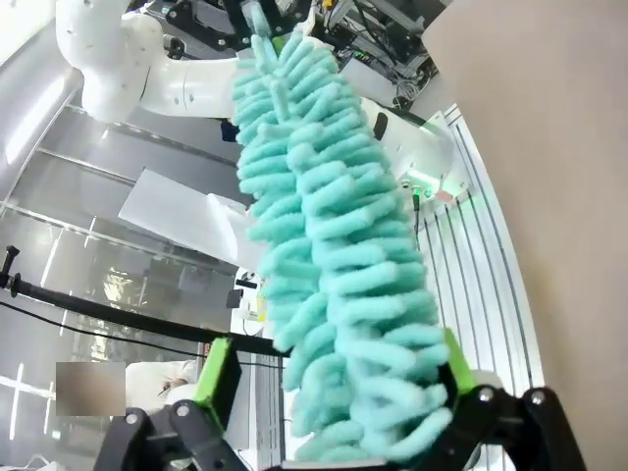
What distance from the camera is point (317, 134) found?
15.4cm

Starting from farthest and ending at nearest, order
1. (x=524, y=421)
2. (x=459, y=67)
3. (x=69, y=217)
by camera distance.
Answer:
(x=69, y=217) → (x=459, y=67) → (x=524, y=421)

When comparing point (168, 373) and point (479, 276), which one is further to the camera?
point (168, 373)

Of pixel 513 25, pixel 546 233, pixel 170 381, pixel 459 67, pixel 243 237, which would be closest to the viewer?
pixel 546 233

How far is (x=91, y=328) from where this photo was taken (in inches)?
93.26

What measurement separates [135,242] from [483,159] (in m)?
3.123

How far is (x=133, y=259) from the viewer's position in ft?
9.538

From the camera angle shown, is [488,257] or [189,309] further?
[189,309]

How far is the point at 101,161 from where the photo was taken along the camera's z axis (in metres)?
2.933

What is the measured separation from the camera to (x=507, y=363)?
18.47 inches

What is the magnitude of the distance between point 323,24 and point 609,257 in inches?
75.00

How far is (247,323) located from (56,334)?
219.9 centimetres

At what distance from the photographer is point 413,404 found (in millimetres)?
95

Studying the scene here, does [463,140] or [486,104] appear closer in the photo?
[486,104]

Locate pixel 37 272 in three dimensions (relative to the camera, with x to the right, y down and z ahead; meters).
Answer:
(-2.394, 0.259, 2.377)

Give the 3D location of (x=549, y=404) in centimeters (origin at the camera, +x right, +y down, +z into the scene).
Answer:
(6.8, 4.7, 7.8)

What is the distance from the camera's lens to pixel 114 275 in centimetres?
278.4

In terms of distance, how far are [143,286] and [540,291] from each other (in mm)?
3152

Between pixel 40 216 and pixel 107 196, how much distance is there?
690 millimetres

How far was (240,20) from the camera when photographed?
23.3cm

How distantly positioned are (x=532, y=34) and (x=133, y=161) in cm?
348.7

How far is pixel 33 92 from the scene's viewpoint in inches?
88.66

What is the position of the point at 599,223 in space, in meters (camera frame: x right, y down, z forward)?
(0.298, -0.020, 0.283)
